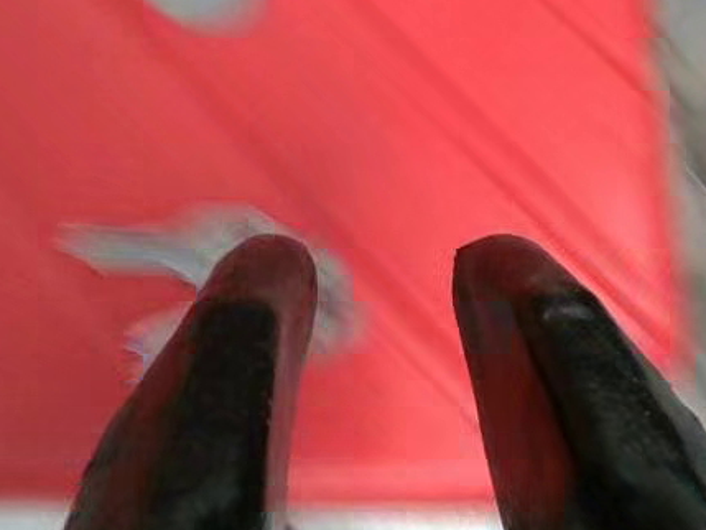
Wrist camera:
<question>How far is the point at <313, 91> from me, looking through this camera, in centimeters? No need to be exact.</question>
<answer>It's roughly 17cm from the lens.</answer>
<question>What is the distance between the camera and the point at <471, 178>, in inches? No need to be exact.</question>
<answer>I'd say 7in.</answer>
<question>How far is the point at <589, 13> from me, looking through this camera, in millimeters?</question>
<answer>Depth: 179mm.</answer>
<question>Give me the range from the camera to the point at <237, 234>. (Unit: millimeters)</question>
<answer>I'd say 155mm.</answer>
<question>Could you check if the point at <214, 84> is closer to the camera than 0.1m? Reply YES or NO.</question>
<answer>NO</answer>
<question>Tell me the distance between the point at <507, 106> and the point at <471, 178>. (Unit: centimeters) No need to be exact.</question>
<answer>roughly 2cm</answer>
